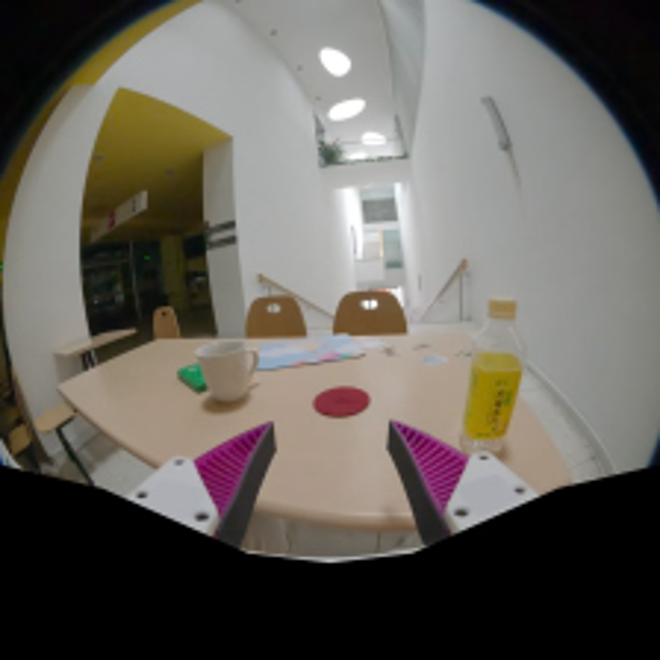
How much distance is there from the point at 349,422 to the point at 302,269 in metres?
5.123

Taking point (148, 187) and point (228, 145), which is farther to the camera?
point (148, 187)

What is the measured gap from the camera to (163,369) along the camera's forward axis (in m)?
0.591

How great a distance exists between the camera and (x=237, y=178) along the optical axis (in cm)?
330.9

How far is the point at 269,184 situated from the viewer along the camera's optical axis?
4033 millimetres

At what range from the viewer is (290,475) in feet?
0.804

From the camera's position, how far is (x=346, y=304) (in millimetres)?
1265

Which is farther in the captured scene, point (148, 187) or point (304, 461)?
point (148, 187)

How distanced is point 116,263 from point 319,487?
786.4cm

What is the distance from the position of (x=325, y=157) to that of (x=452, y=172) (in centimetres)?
397.2

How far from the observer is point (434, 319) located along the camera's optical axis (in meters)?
5.029

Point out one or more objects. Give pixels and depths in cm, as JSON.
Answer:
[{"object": "cup", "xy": [228, 372], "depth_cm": 39.4}, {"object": "worktop", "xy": [355, 428], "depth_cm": 32.7}]

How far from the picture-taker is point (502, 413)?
212 millimetres

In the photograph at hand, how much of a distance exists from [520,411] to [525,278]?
230.4 cm

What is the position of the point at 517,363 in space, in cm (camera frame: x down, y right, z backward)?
(3.4, 18.0, -19.9)

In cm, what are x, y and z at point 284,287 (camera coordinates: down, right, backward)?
(-78.4, -86.2, -474.6)

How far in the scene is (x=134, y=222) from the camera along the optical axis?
189.48 inches

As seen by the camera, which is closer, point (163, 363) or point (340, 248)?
point (163, 363)
